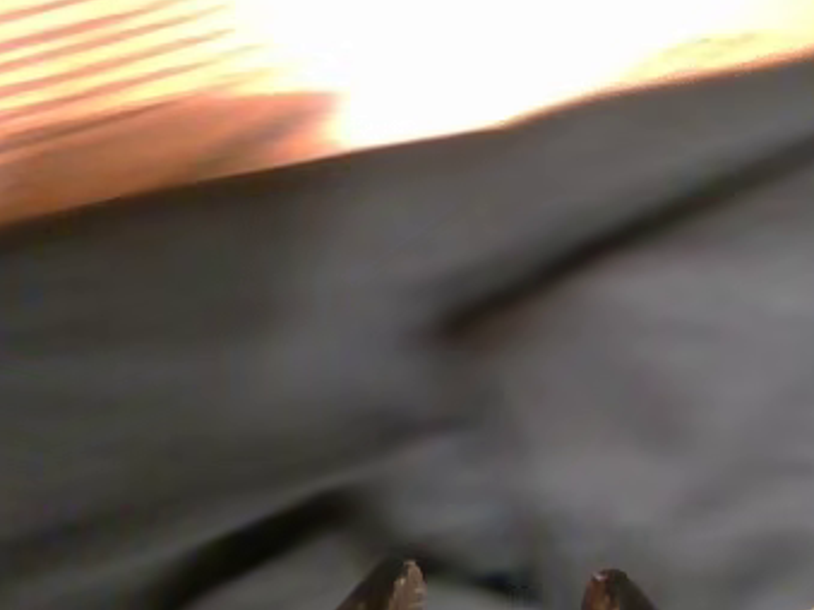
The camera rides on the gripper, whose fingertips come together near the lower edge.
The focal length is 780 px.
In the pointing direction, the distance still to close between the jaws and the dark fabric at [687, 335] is 12.1 cm.
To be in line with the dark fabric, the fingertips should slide 5.0 cm to the right.
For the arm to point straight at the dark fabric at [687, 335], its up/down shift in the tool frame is 2.5 cm down.
